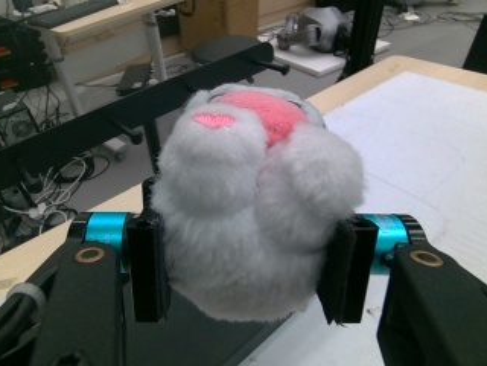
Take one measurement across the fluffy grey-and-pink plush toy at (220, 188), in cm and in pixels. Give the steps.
Real size ≈ 4.6 cm
Edges: (160, 157), (326, 244)
Apparent size = √((326 − 160)² + (244 − 157)²) = 187 px
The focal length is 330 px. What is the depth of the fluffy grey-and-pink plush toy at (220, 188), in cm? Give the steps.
Depth = focal length × real size ÷ apparent size = 330 × 4.6 ÷ 187 = 8.1 cm
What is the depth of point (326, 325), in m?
0.290
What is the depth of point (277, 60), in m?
2.354
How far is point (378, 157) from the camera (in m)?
0.454
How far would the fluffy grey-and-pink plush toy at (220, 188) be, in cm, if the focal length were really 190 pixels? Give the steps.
Depth = focal length × real size ÷ apparent size = 190 × 4.6 ÷ 187 = 4.7 cm
